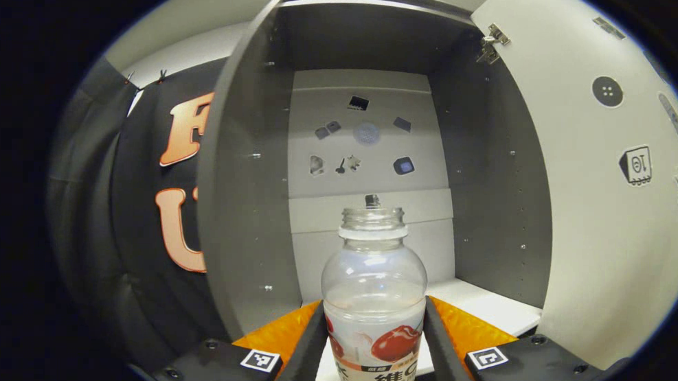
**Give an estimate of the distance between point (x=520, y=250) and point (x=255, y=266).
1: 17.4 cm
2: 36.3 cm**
2: 36.3 cm

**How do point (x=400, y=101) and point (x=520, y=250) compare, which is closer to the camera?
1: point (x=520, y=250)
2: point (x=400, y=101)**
1: point (x=520, y=250)

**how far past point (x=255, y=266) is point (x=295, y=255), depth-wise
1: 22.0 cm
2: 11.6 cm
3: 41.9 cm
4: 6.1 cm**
1: 22.0 cm

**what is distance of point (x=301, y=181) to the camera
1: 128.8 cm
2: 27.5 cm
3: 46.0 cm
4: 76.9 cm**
3: 46.0 cm

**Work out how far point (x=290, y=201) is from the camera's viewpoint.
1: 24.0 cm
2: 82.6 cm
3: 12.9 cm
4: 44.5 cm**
4: 44.5 cm

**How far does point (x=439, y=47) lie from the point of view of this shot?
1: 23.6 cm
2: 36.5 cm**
2: 36.5 cm

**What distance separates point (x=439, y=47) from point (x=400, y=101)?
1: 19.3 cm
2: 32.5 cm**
1: 19.3 cm

